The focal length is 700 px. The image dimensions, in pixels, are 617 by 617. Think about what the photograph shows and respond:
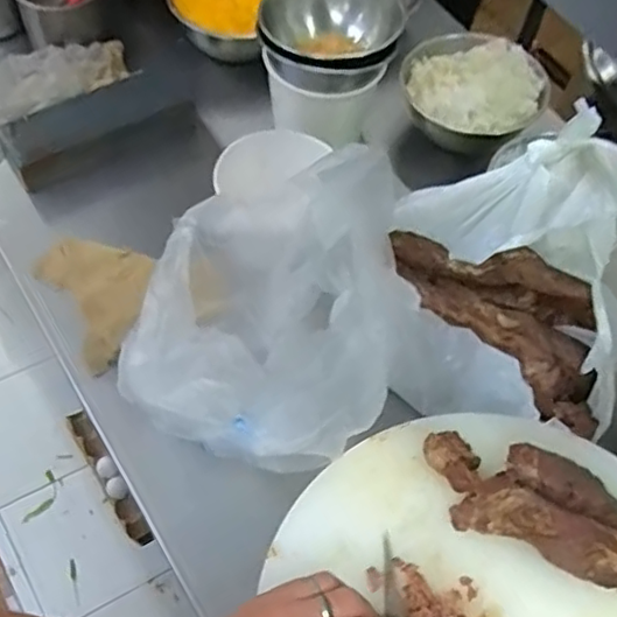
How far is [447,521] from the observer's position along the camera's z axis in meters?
0.518

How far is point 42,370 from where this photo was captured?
1677 mm

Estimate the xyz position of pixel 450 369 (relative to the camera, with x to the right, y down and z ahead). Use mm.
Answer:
(133, 62, 660)

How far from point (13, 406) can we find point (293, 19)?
1.196 metres

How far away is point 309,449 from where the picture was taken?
19.76 inches

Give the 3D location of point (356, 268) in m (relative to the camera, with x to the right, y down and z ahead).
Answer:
(0.040, -0.029, 0.614)

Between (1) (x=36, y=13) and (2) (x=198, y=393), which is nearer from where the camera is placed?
(2) (x=198, y=393)

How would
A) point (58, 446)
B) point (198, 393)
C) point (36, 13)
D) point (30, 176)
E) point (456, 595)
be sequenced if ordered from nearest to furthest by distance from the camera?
point (456, 595)
point (198, 393)
point (30, 176)
point (36, 13)
point (58, 446)

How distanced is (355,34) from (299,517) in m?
0.577

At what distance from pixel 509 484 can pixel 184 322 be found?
29.1 cm

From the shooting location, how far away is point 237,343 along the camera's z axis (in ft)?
2.066

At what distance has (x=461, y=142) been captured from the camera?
0.884 m

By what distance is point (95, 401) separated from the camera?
685 mm

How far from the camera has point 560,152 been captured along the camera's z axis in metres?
0.677

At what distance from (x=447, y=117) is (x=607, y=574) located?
536mm

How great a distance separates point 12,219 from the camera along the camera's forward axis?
822 mm

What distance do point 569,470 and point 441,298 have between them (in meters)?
0.258

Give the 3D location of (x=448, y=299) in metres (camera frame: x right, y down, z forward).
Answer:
(0.145, -0.004, 0.742)

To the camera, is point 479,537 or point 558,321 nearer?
point 479,537

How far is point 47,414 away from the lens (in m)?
1.606

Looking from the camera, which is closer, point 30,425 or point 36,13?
point 36,13

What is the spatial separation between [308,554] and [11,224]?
1.805 ft

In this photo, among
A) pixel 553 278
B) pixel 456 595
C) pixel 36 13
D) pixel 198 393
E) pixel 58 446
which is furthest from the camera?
pixel 58 446
